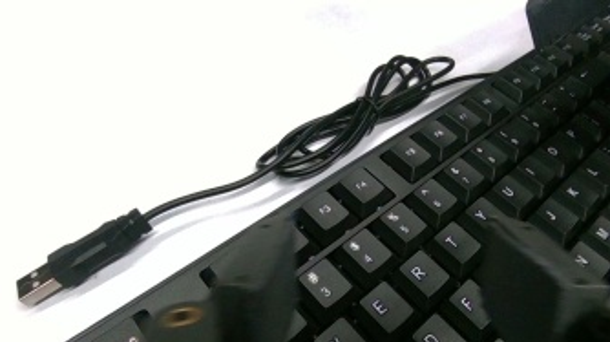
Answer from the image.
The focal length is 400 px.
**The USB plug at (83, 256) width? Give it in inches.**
0.5 in

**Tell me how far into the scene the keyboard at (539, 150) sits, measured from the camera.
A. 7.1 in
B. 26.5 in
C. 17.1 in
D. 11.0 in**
A

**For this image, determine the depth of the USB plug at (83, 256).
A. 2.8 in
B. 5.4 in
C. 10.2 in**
B

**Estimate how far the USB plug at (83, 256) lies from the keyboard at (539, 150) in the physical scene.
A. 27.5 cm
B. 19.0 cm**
B

